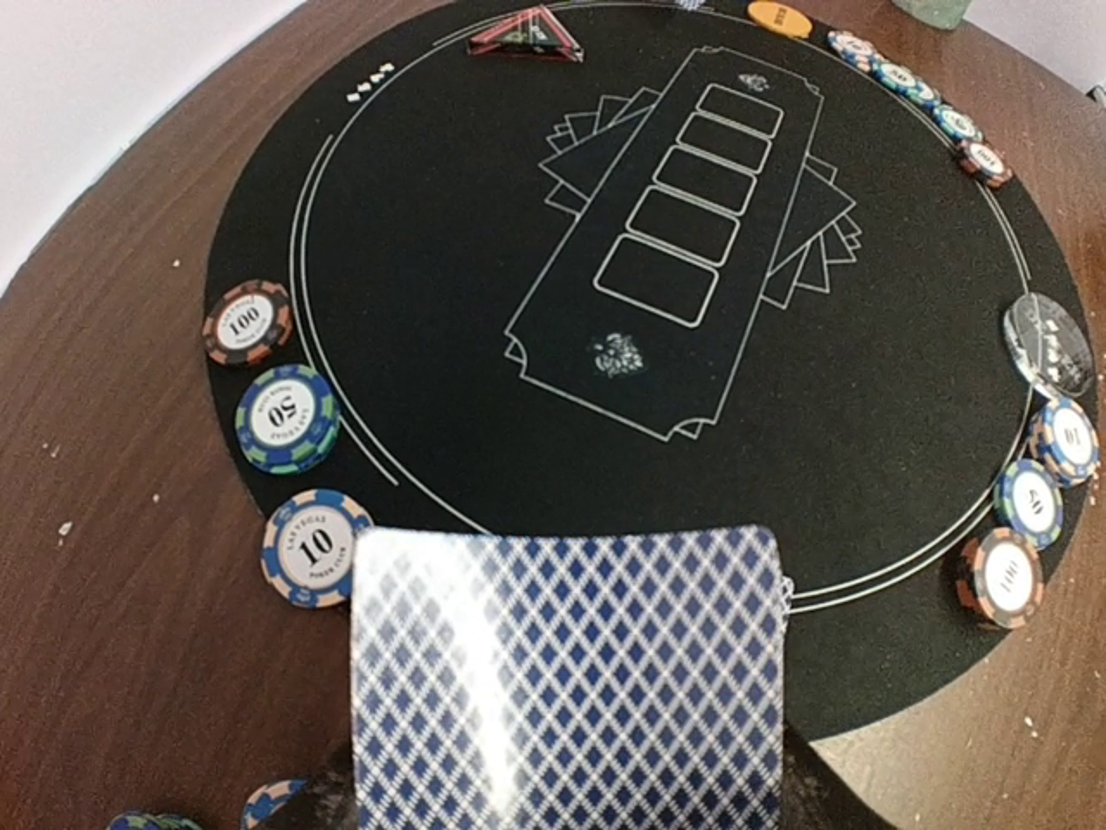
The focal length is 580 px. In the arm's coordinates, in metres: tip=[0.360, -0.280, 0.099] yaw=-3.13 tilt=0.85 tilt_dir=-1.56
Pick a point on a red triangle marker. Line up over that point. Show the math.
Red triangle marker: at (531, 33)
Spot straight below the gripper: (575, 734)
Gap right in the picture ≈ -0.026 m
Gap up in the picture ≈ 0.354 m
Picture right, in the arm's axes = (cos(yaw), sin(yaw)) = (cos(-3.13), sin(-3.13)) = (-1.000, -0.012)
Picture up, in the arm's axes = (-sin(yaw), cos(yaw)) = (0.012, -1.000)
Move = gap right × picture right + gap up × picture up = -0.026 × (-1.000, -0.012) + 0.354 × (0.012, -1.000) = (0.030, -0.354) m
Target = tip + move = (0.360, -0.280) + (0.030, -0.354) = (0.390, -0.634) m
Length of the move = √(0.030² + (-0.354)²) = 0.355 m
Already lined up (within 0.02 m)? 0.355 ≥ 0.02, so no
